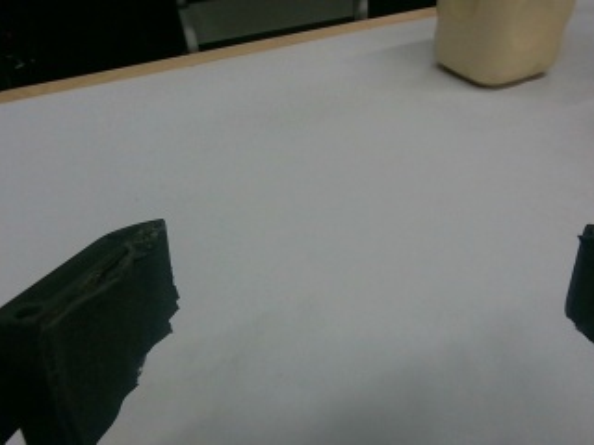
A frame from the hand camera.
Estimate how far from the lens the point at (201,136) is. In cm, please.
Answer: 29.3
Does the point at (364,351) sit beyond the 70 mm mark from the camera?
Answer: yes
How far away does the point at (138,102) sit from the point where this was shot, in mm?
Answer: 345
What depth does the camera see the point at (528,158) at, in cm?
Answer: 23.7
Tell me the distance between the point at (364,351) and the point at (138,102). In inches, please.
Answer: 11.4
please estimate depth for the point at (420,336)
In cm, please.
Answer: 15.6
